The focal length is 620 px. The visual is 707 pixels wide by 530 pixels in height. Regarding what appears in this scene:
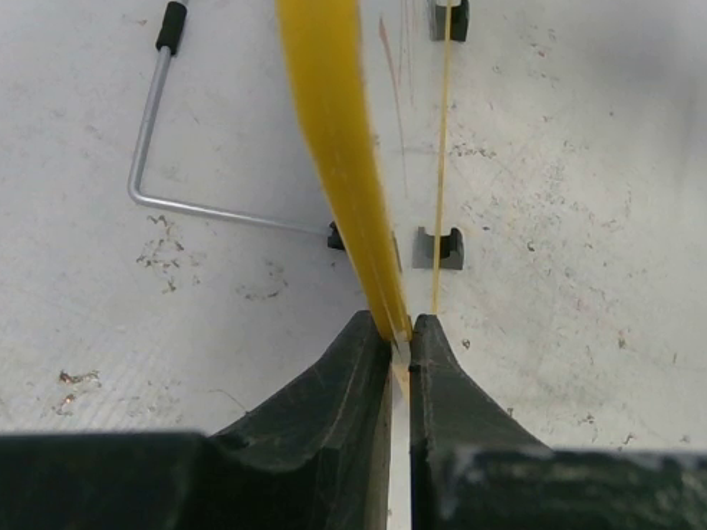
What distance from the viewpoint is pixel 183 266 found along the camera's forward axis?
0.30 metres

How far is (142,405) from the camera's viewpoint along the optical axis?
277 millimetres

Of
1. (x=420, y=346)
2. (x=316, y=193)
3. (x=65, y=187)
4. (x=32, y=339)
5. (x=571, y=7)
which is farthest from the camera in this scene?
(x=571, y=7)

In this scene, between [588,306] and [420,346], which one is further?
[588,306]

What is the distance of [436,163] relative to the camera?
36.0 cm

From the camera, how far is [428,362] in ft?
0.35

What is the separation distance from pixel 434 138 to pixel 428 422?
0.983 feet

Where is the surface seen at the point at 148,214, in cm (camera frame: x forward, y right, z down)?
(30.3, -9.5, -2.4)

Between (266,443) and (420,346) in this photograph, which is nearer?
(266,443)

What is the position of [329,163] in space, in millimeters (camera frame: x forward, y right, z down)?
(62, -2, -10)

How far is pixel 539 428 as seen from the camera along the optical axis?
1.086 feet

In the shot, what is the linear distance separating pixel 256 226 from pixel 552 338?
178 mm

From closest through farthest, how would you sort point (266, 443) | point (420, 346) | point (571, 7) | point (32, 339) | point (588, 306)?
point (266, 443) → point (420, 346) → point (32, 339) → point (588, 306) → point (571, 7)

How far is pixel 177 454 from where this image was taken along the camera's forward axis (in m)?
0.04

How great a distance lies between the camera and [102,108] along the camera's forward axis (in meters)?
0.31

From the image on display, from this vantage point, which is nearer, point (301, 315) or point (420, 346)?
point (420, 346)

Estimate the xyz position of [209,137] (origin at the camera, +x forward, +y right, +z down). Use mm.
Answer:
(324, -72, -65)

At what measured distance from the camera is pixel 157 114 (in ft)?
1.05

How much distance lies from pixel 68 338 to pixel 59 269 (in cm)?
3.1

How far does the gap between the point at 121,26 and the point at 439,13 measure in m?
0.19

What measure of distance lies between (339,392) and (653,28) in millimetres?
492

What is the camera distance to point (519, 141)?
1.274 feet

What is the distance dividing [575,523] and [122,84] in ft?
1.08
